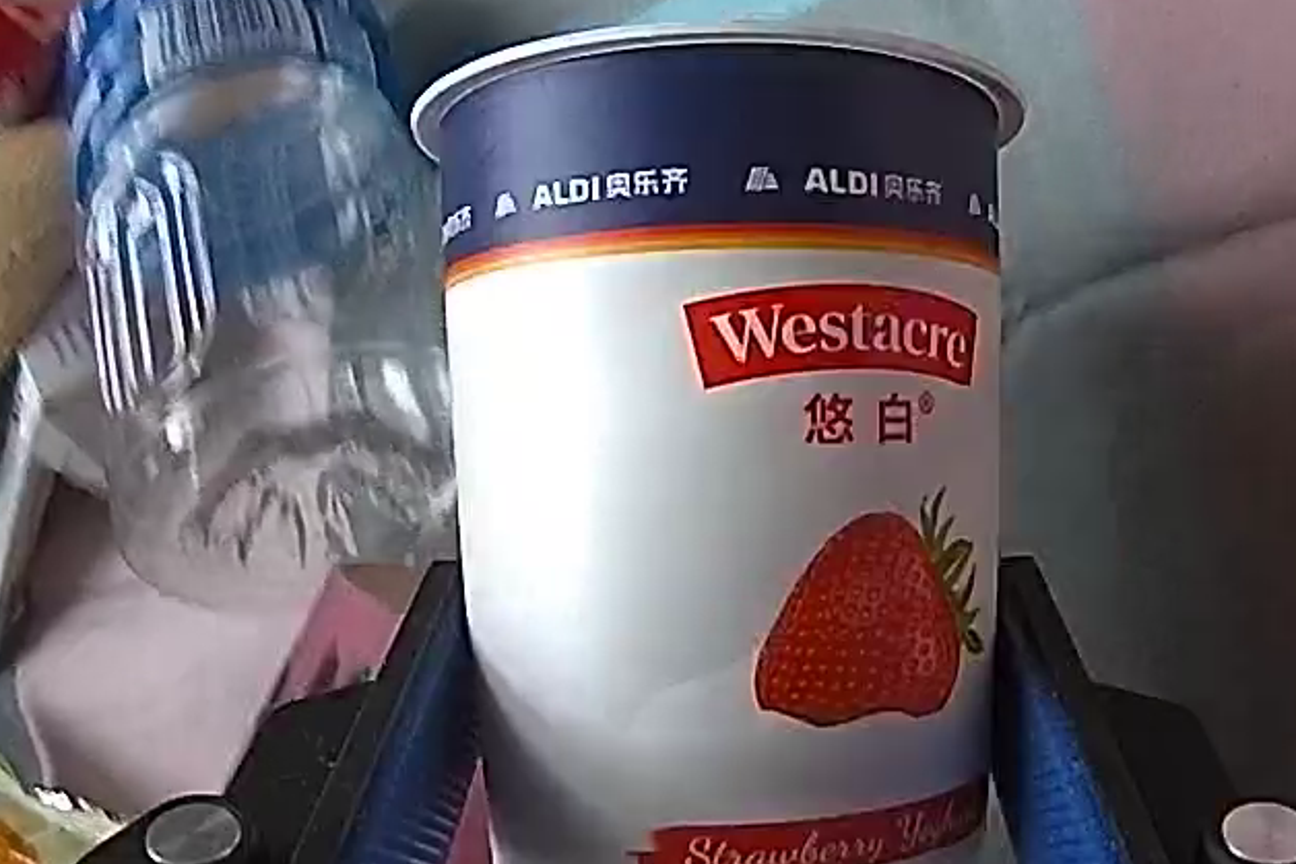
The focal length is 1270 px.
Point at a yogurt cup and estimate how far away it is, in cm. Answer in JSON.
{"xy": [713, 248], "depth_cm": 9.8}
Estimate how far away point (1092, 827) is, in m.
0.08
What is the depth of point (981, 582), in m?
0.11
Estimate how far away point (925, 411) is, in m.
0.10
